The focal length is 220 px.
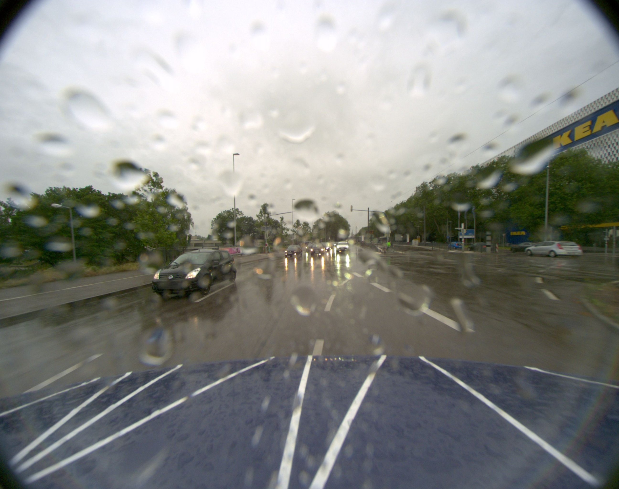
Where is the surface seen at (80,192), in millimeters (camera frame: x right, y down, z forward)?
(-50497, -11973, 47611)

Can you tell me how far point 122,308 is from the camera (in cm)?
622

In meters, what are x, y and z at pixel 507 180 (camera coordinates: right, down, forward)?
(42.22, -14.26, 46.56)

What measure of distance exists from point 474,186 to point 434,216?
431 inches

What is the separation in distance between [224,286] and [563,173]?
54088mm

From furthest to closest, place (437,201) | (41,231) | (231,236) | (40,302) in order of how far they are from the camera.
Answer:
(231,236)
(437,201)
(41,231)
(40,302)

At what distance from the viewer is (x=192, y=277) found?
24.7 feet

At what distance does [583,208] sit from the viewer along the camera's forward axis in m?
32.4

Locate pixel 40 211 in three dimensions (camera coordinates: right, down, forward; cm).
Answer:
(-3560, -460, 2864)

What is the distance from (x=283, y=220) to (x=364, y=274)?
133 feet

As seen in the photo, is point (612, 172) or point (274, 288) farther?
point (612, 172)

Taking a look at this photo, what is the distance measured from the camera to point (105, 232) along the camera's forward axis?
34.1m

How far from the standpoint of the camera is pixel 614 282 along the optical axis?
8.14 m

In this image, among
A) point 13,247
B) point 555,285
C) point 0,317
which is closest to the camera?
point 0,317

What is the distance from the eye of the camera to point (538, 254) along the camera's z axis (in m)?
20.8

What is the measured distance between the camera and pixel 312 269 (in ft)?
46.5

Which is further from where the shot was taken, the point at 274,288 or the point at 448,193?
the point at 448,193

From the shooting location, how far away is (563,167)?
34448mm

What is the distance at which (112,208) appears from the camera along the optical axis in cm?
3772

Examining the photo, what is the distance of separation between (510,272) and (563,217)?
127ft

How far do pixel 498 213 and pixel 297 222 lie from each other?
1841 inches

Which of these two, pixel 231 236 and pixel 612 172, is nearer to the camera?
pixel 612 172

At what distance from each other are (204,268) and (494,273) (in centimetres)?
1271
